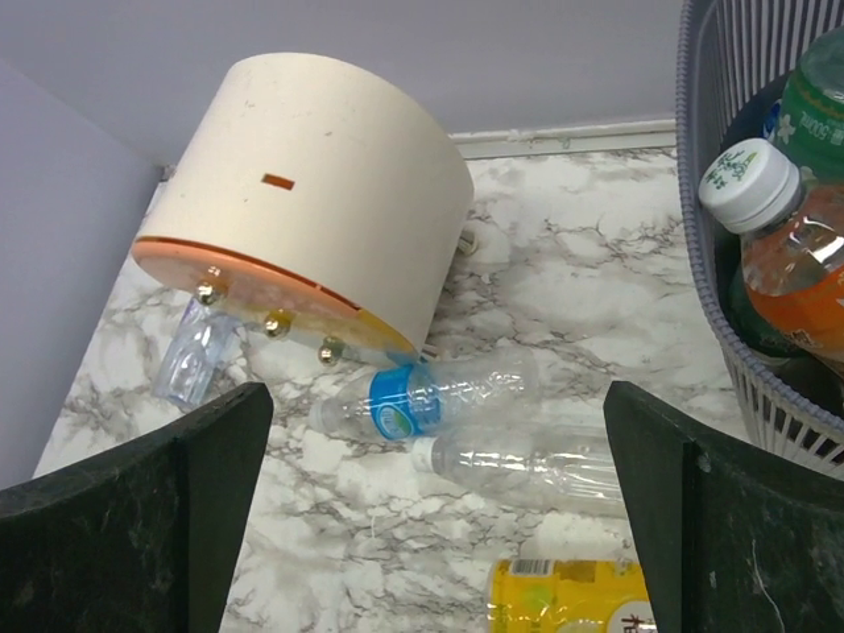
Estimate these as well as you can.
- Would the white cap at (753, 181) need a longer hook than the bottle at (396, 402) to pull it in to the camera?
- No
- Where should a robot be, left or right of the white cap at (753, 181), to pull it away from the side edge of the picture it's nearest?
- Left
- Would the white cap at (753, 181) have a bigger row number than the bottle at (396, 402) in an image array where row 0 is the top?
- No
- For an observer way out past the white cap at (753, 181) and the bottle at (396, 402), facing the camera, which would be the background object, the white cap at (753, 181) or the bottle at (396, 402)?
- The white cap
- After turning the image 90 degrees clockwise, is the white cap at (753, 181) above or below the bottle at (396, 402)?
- Below
